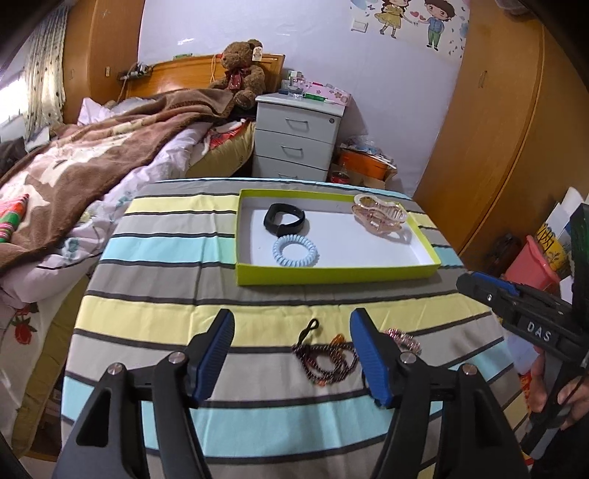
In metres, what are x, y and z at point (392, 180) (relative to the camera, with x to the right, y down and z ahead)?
(0.697, -0.501, 1.390)

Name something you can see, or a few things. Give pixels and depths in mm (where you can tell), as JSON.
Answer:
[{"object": "dark beaded necklace", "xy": [326, 359]}, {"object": "pale blue coil tie", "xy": [295, 251]}, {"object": "pink beaded bracelet", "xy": [405, 339]}, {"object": "striped cloth", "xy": [155, 251], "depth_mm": 253}, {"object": "green-rimmed tray", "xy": [331, 275], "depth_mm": 243}, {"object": "black band", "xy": [284, 219]}]

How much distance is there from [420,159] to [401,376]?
1570 mm

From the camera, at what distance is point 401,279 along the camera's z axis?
0.914 feet

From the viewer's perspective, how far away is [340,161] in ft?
3.728

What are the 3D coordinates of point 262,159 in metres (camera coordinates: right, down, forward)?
(-0.145, -0.472, 1.064)

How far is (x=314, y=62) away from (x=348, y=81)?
0.793ft

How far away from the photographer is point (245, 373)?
17.5cm

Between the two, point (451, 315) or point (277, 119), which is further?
point (277, 119)

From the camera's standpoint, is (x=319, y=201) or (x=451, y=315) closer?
(x=451, y=315)

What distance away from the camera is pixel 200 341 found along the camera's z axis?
86 millimetres

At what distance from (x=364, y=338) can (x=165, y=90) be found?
2005mm

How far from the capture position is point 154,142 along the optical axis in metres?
0.620

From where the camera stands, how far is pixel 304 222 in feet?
1.088

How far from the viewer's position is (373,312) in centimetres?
24.1

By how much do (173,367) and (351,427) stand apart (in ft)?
0.548

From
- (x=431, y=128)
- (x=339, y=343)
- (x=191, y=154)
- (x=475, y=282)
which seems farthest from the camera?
(x=431, y=128)

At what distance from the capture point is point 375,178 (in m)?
1.198
